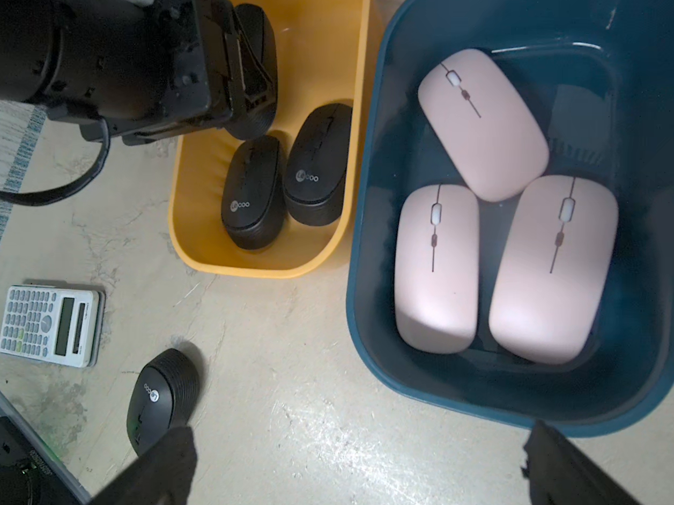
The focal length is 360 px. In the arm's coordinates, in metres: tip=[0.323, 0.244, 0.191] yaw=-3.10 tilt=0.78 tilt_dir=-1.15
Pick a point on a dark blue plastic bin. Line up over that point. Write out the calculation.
Dark blue plastic bin: pixel (647, 72)
Going straight down, the gripper lands at: (430, 402)
Offset right in the picture ≈ 0.131 m
Offset up in the picture ≈ 0.173 m
Picture right, in the arm's axes = (cos(yaw), sin(yaw)) = (cos(-3.10), sin(-3.10)) = (-0.999, -0.042)
Picture up, in the arm's axes = (-sin(yaw), cos(yaw)) = (0.042, -0.999)
Move = offset right × picture right + offset up × picture up = 0.131 × (-0.999, -0.042) + 0.173 × (0.042, -0.999) = (-0.124, -0.178) m
Target = tip + move = (0.323, 0.244) + (-0.124, -0.178) = (0.199, 0.066) m
Distance to move = √((-0.124)² + (-0.178)²) = 0.217 m
Lined up before moving (within 0.02 m)? 0.217 ≥ 0.02, so no
